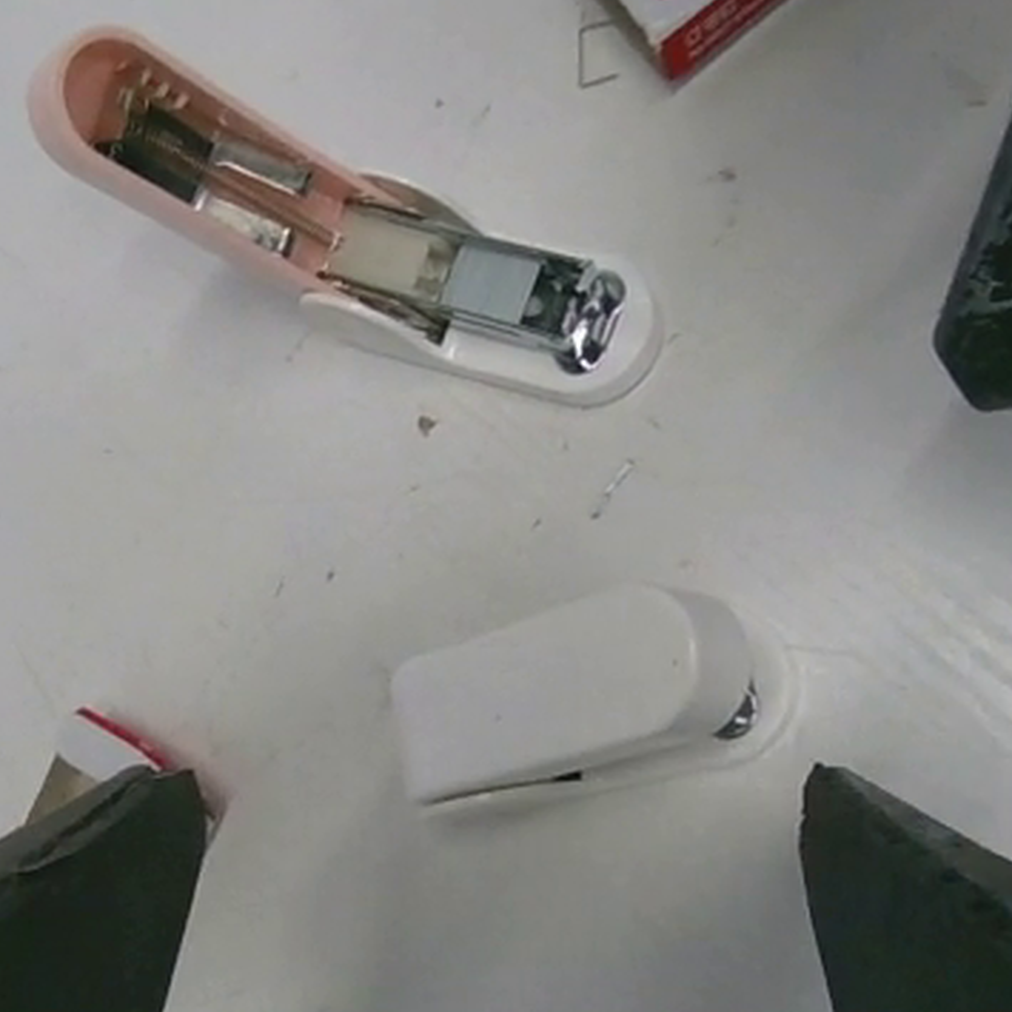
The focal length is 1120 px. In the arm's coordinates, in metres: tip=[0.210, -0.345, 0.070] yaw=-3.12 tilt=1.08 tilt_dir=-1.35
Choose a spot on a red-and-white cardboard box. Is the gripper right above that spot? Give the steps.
Red-and-white cardboard box: at (682, 9)
Spot straight below the gripper: (601, 804)
Gap right in the image ≈ 0.021 m
Gap up in the image ≈ 0.140 m
Image right, in the arm's axes = (cos(yaw), sin(yaw)) = (cos(-3.12), sin(-3.12)) = (-1.000, -0.022)
Image up, in the arm's axes = (-sin(yaw), cos(yaw)) = (0.022, -1.000)
Move = gap right × image right + gap up × image up = 0.021 × (-1.000, -0.022) + 0.140 × (0.022, -1.000) = (-0.018, -0.140) m
Target = tip + move = (0.210, -0.345) + (-0.018, -0.140) = (0.192, -0.485) m
Distance to move = √((-0.018)² + (-0.140)²) = 0.141 m
Lined up (within 0.02 m)? 0.141 ≥ 0.02, so no
